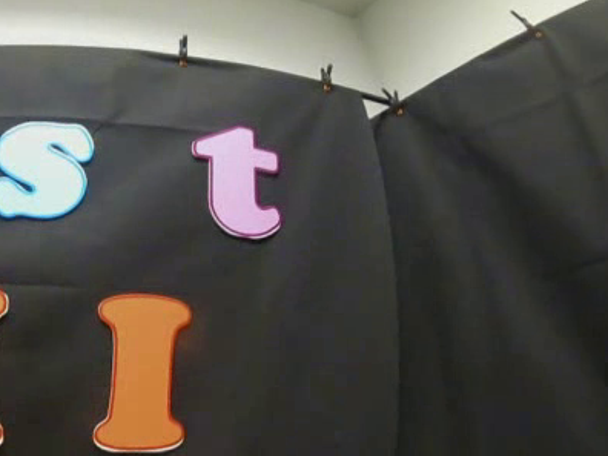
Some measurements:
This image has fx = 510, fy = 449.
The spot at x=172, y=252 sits 0.892 metres from the camera.
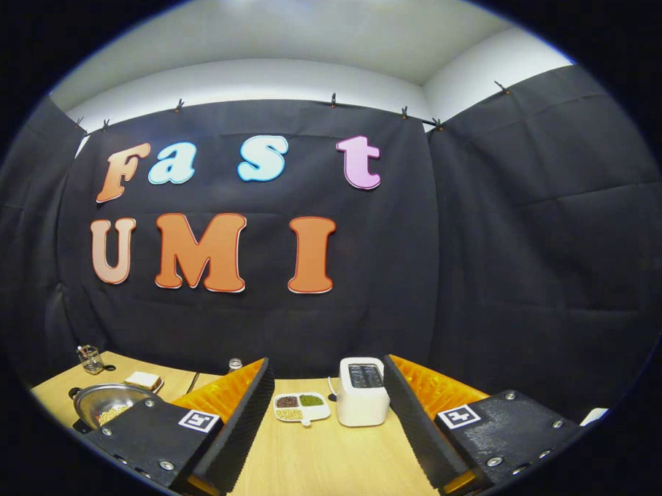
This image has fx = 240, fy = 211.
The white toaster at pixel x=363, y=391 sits 0.409 metres from the camera.
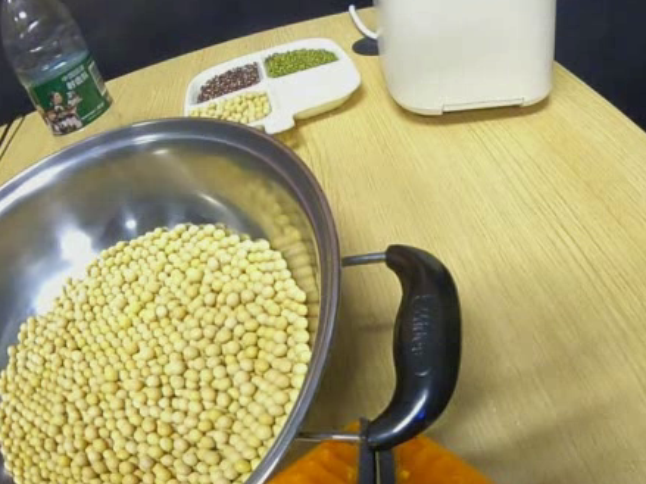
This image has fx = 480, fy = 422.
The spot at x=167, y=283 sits 0.244 metres from the camera.
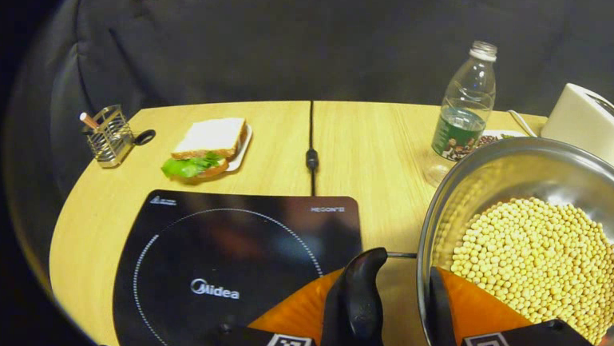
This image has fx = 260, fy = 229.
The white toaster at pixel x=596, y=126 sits 0.178 metres from the camera.
